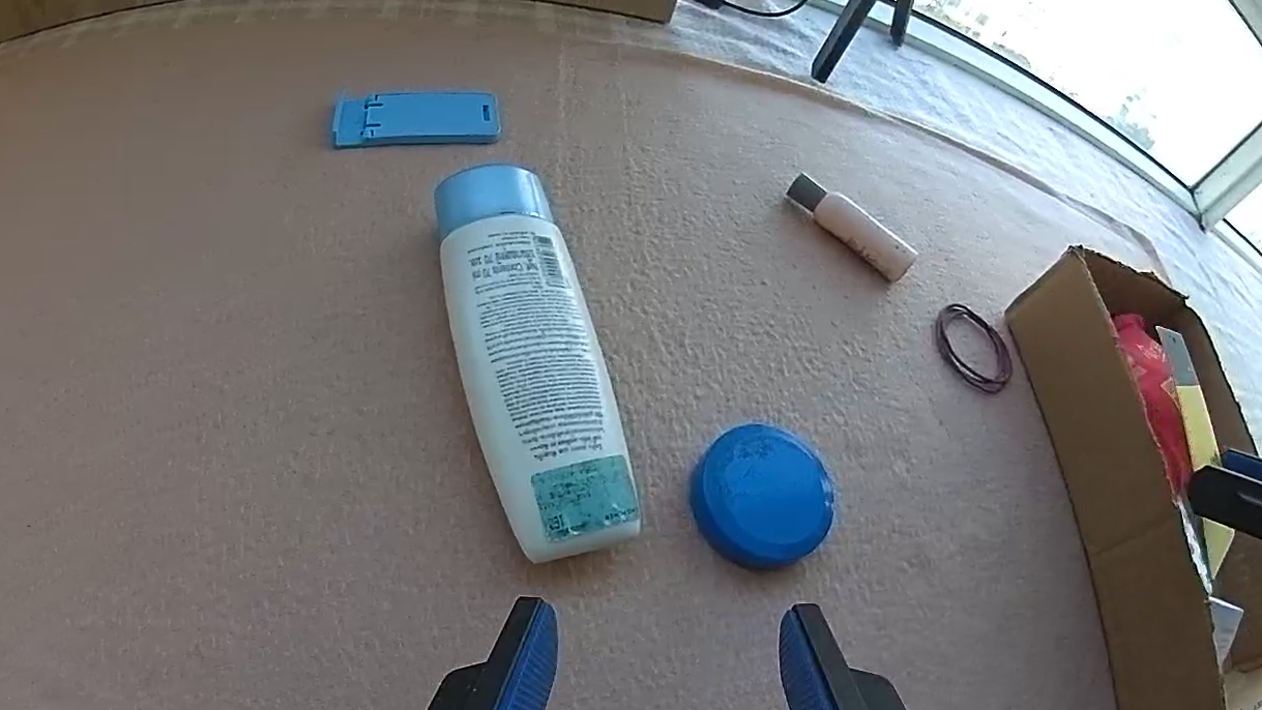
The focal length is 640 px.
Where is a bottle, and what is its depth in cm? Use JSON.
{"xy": [533, 361], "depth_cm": 18.6}
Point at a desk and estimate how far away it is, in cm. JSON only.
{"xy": [145, 466], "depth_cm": 15.3}
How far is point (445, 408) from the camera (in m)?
0.198
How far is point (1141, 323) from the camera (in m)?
0.311
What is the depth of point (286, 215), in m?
0.208
